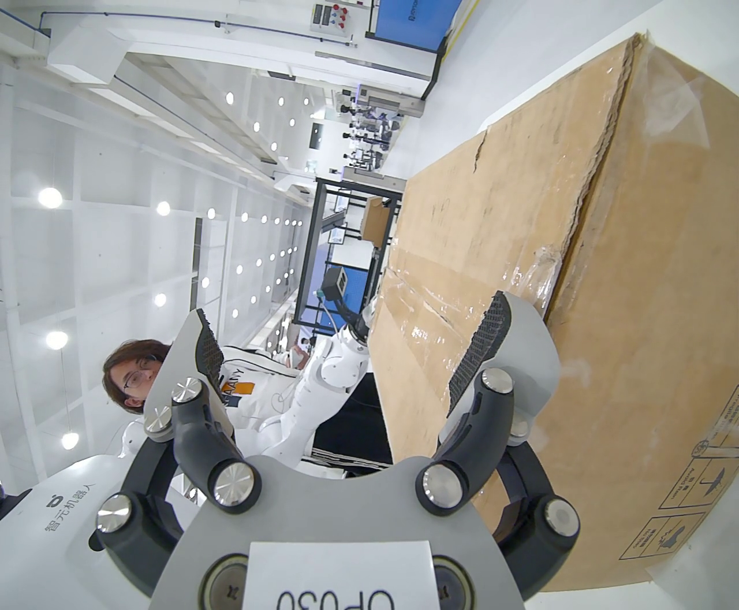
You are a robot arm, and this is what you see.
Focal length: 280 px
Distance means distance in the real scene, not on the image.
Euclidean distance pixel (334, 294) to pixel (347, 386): 20.3 centimeters.
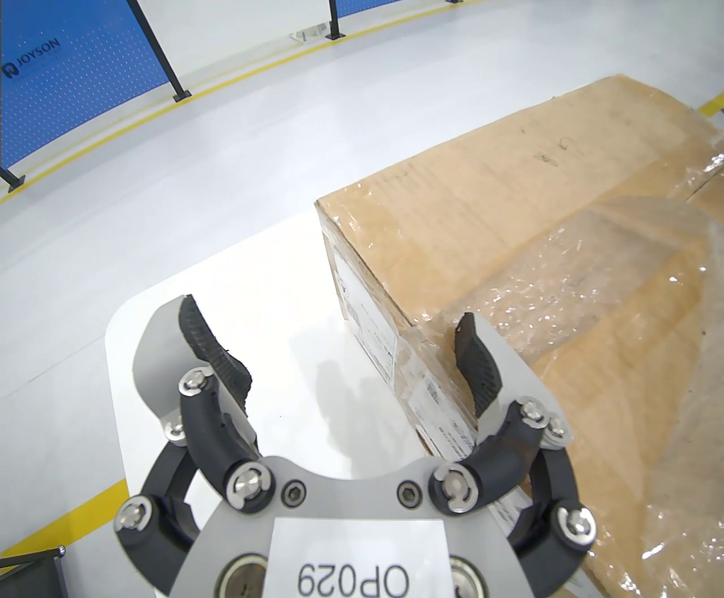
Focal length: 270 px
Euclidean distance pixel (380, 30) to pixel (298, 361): 320.2 centimeters.
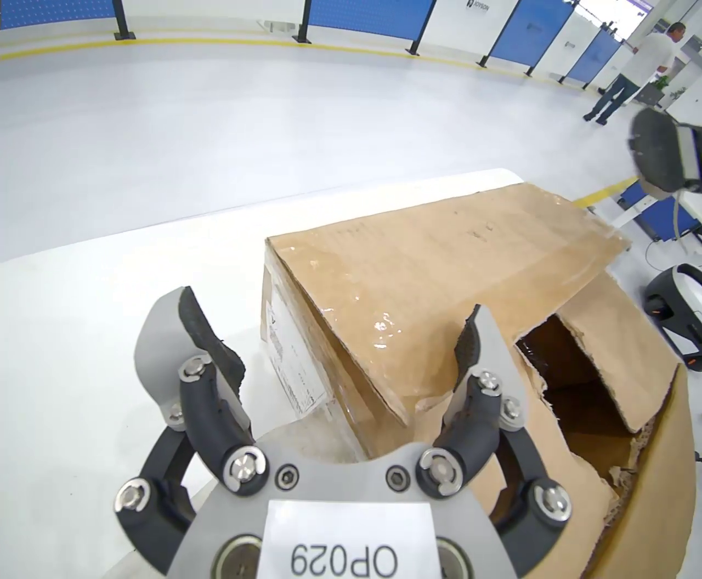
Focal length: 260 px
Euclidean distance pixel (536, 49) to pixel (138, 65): 534.4 centimeters.
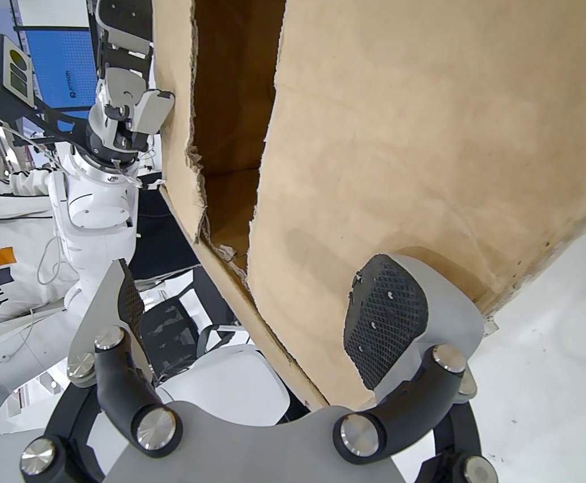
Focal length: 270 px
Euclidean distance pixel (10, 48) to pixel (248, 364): 56.1 centimeters.
